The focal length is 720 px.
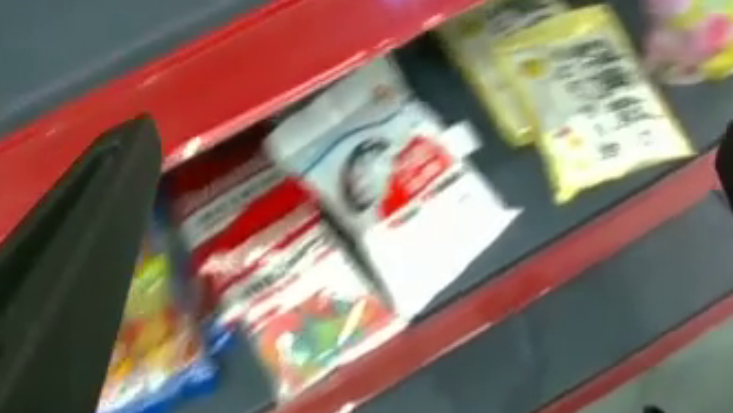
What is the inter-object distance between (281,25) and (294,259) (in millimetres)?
382

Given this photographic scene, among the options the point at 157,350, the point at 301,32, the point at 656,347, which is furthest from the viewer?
the point at 656,347

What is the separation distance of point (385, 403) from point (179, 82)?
80.3 centimetres

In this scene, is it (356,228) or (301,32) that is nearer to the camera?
(301,32)

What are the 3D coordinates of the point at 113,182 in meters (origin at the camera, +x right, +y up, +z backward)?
(-0.037, 0.004, -0.108)

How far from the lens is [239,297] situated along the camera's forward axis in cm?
64.1

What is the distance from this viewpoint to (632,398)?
104.3cm

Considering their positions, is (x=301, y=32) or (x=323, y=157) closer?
(x=301, y=32)

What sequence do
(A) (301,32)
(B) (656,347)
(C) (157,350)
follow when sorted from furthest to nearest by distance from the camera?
(B) (656,347) → (C) (157,350) → (A) (301,32)

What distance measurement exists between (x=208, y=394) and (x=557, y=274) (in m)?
0.329

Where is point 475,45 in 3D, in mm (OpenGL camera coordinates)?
(113, 165, -737)

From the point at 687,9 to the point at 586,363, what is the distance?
0.535m

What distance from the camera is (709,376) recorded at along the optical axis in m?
1.042

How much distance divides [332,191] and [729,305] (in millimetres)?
659

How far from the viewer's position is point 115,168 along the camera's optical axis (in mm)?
110

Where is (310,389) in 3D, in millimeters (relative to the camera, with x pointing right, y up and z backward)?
(-47, -156, -629)

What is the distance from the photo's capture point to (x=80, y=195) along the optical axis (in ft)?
0.346

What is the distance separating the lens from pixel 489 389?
3.272ft

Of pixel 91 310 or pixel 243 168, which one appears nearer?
pixel 91 310

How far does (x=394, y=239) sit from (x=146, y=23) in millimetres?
396

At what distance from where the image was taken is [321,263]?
63.8 centimetres

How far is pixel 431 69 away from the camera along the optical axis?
75.2cm

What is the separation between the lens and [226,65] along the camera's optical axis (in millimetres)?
277
